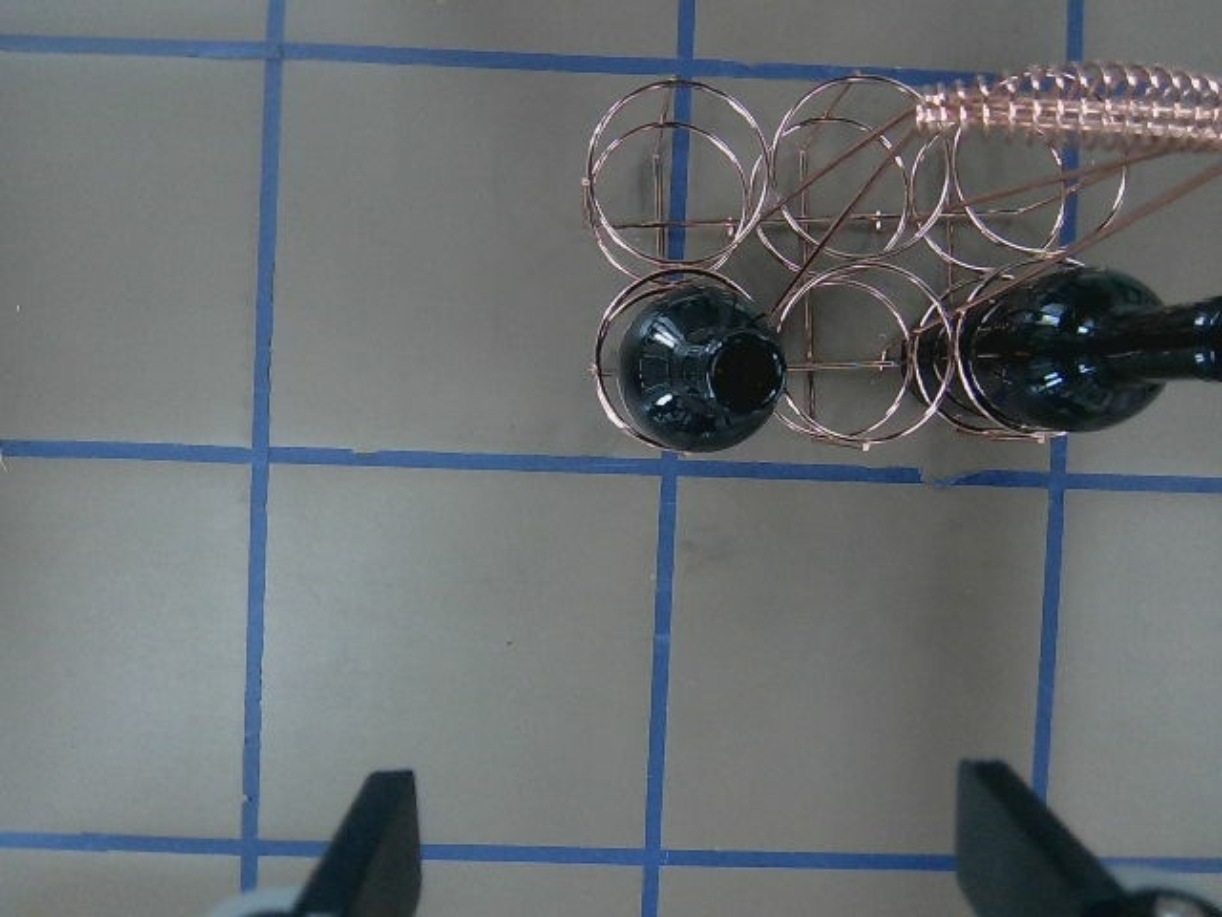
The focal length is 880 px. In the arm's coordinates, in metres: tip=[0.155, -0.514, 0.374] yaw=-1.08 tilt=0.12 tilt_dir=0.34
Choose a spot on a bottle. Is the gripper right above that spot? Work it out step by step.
Bottle: at (701, 362)
Spot straight below the gripper: (627, 568)
Gap right in the picture ≈ 0.019 m
Gap up in the picture ≈ 0.093 m
Picture right, in the arm's axes = (cos(yaw), sin(yaw)) = (cos(-1.08), sin(-1.08)) = (0.471, -0.882)
Picture up, in the arm's axes = (-sin(yaw), cos(yaw)) = (0.882, 0.471)
Move = gap right × picture right + gap up × picture up = 0.019 × (0.471, -0.882) + 0.093 × (0.882, 0.471) = (0.091, 0.027) m
New position = tip + move = (0.155, -0.514) + (0.091, 0.027) = (0.246, -0.487) m
Distance to move = √(0.091² + 0.027²) = 0.095 m
Lined up (within 0.02 m)? 0.095 ≥ 0.02, so no
